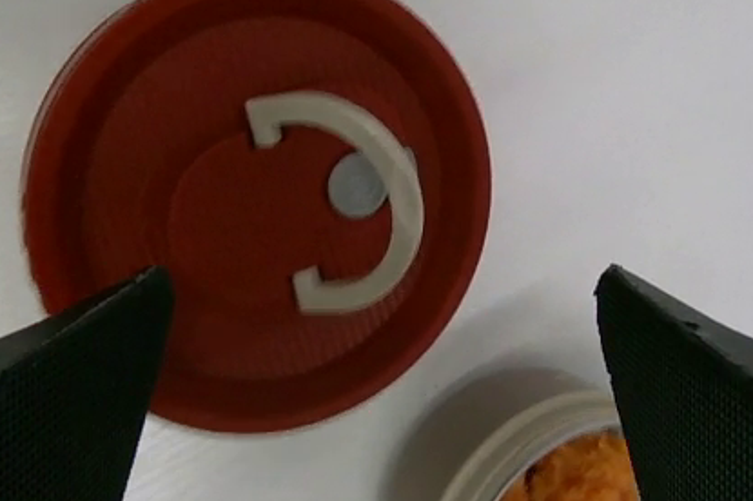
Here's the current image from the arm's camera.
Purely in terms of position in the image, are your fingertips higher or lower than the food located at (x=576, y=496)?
higher
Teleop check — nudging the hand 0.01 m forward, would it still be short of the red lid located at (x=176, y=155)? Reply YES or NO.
YES
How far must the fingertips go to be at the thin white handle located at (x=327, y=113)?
4.0 cm
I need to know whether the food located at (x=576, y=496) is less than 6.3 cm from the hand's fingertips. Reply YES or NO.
NO
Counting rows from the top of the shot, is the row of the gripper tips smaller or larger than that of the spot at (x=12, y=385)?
smaller
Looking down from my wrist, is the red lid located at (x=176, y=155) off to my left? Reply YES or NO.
YES
